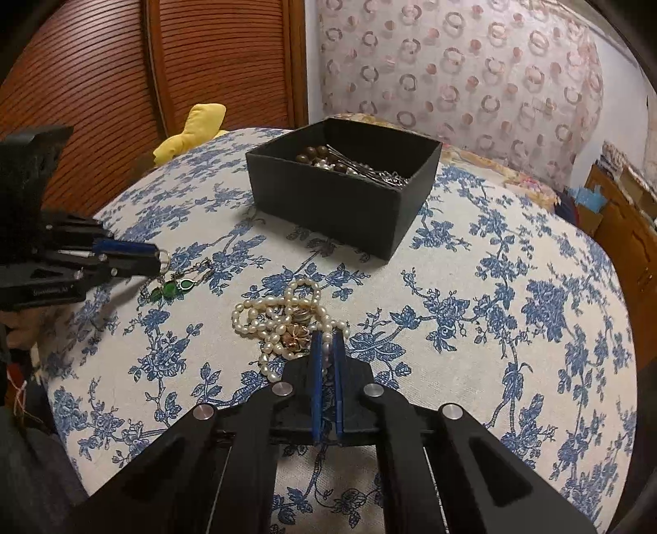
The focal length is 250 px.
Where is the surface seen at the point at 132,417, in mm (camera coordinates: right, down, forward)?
(-115, 83, 98)

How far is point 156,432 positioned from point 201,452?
85mm

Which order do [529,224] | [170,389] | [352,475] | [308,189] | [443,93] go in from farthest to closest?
[443,93], [529,224], [308,189], [170,389], [352,475]

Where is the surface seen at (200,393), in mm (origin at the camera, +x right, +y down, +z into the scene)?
(-69, 63, 114)

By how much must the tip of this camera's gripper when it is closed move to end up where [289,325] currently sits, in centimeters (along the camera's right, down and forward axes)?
(-2.2, -1.0, 0.6)

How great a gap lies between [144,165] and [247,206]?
481 millimetres

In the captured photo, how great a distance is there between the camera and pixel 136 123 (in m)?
0.539

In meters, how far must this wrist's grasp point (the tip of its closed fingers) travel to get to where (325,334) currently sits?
0.007

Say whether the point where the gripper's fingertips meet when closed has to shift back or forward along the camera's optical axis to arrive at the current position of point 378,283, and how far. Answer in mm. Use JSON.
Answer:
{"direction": "forward", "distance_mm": 33}

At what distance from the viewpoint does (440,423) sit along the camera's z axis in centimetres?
6.3

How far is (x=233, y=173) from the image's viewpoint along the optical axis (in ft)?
0.908

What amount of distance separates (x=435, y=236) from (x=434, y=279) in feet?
0.157

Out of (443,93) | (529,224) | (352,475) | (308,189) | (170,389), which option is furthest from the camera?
(443,93)

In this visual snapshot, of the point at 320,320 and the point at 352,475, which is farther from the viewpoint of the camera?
the point at 320,320

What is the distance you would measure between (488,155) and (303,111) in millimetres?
1437

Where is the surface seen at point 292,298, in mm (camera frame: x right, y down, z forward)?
(-21, 13, 149)

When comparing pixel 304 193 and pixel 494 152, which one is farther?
pixel 494 152

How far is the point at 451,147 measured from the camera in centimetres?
106.9

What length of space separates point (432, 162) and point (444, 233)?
61 millimetres

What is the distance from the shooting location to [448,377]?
0.119 metres

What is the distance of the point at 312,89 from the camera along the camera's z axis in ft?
5.857

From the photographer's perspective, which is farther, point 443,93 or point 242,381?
point 443,93

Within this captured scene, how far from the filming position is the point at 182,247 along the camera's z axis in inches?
7.52

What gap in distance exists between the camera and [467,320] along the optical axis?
0.141 metres

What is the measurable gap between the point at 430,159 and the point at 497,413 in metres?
0.177

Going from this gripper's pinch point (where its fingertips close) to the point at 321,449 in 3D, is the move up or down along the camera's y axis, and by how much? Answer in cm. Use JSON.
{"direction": "down", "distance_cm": 4.4}

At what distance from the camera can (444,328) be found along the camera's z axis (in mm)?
139
